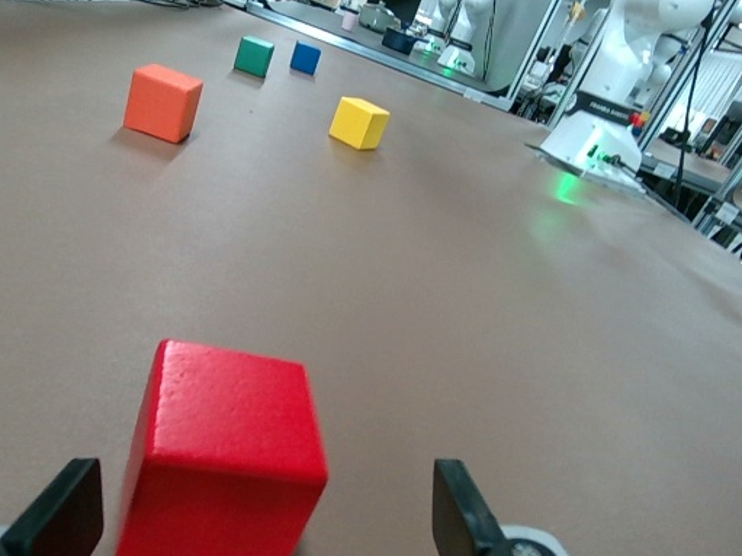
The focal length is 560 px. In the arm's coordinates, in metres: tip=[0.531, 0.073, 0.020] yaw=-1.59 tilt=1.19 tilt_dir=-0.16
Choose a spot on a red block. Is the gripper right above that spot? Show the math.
Red block: pixel (227, 475)
Going straight down, the gripper lands at: (268, 473)
Error right in the picture ≈ -0.014 m
Error up in the picture ≈ -0.014 m
Picture right, in the arm's axes = (cos(yaw), sin(yaw)) = (cos(-1.59), sin(-1.59)) = (-0.019, -1.000)
Picture up, in the arm's axes = (-sin(yaw), cos(yaw)) = (1.000, -0.019)
Move = error right × picture right + error up × picture up = -0.014 × (-0.019, -1.000) + (-0.014) × (1.000, -0.019) = (-0.014, 0.014) m
Goal = tip + move = (0.531, 0.073) + (-0.014, 0.014) = (0.517, 0.087) m
Distance to move = √((-0.014)² + 0.014²) = 0.01980 m
Lined up (within 0.02 m)? 0.01980 < 0.02, so yes
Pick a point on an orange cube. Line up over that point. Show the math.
Orange cube: pixel (161, 95)
Going straight down, the gripper lands at: (268, 473)
Error right in the picture ≈ -0.110 m
Error up in the picture ≈ 0.364 m
Picture right, in the arm's axes = (cos(yaw), sin(yaw)) = (cos(-1.59), sin(-1.59)) = (-0.019, -1.000)
Picture up, in the arm's axes = (-sin(yaw), cos(yaw)) = (1.000, -0.019)
Move = error right × picture right + error up × picture up = -0.110 × (-0.019, -1.000) + 0.364 × (1.000, -0.019) = (0.366, 0.103) m
Goal = tip + move = (0.531, 0.073) + (0.366, 0.103) = (0.897, 0.176) m
Distance to move = √(0.366² + 0.103²) = 0.380 m
Lined up to begin with (within 0.02 m)? 0.380 ≥ 0.02, so no
